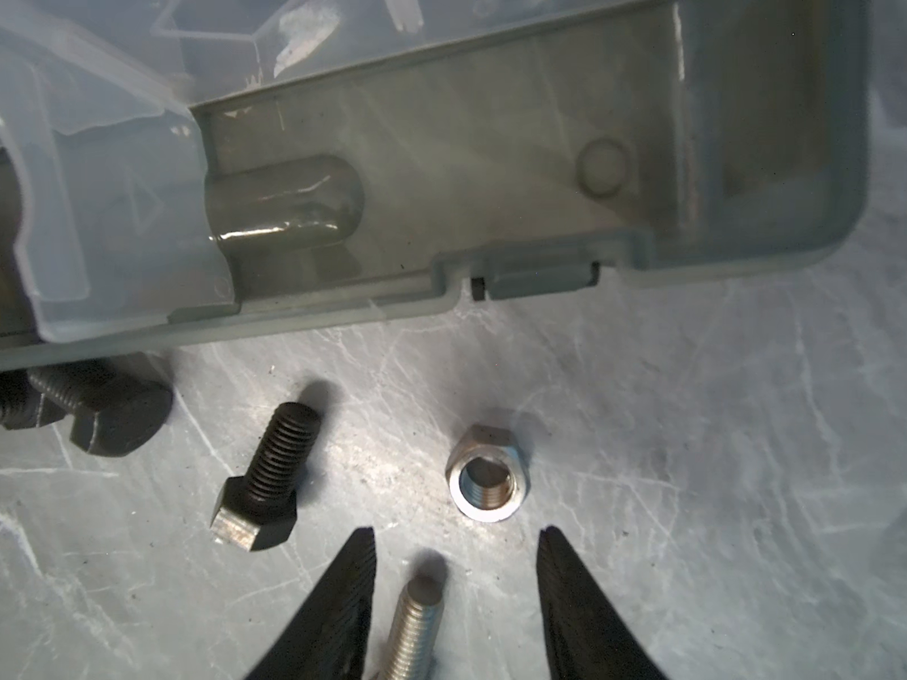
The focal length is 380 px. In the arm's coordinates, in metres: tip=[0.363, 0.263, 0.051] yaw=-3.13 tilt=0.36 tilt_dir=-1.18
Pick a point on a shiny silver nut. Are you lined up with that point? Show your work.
Shiny silver nut: at (485, 468)
Where the gripper would land: (462, 493)
Gap right in the image ≈ 0.006 m
Gap up in the image ≈ 0.003 m
Image right, in the arm's axes = (cos(yaw), sin(yaw)) = (cos(-3.13), sin(-3.13)) = (-1.000, -0.012)
Image up, in the arm's axes = (-sin(yaw), cos(yaw)) = (0.012, -1.000)
Move = gap right * image right + gap up * image up = 0.006 * (-1.000, -0.012) + 0.003 * (0.012, -1.000) = (-0.006, -0.003) m
Goal = tip + move = (0.363, 0.263) + (-0.006, -0.003) = (0.357, 0.260) m
Length of the move = sqrt((-0.006)^2 + (-0.003)^2) = 0.007 m
Lined up (within 0.02 m)? 0.007 < 0.02, so yes
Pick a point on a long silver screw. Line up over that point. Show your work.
Long silver screw: at (417, 619)
Where the gripper would land: (462, 493)
Gap right in the image ≈ -0.014 m
Gap up in the image ≈ -0.042 m
Image right, in the arm's axes = (cos(yaw), sin(yaw)) = (cos(-3.13), sin(-3.13)) = (-1.000, -0.012)
Image up, in the arm's axes = (-sin(yaw), cos(yaw)) = (0.012, -1.000)
Move = gap right * image right + gap up * image up = -0.014 * (-1.000, -0.012) + (-0.042) * (0.012, -1.000) = (0.013, 0.042) m
Goal = tip + move = (0.363, 0.263) + (0.013, 0.042) = (0.376, 0.305) m
Length of the move = sqrt(0.013^2 + 0.042^2) = 0.044 m
Already lined up (within 0.02 m)? 0.044 >= 0.02, so no
